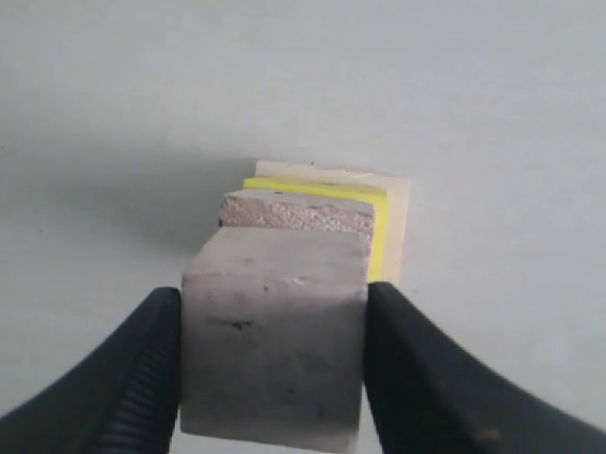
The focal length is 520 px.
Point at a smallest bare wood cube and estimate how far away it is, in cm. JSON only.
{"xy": [275, 297], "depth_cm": 10.6}
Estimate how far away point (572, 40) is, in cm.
31.5
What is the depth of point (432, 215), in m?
0.336
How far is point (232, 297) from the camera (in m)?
0.107
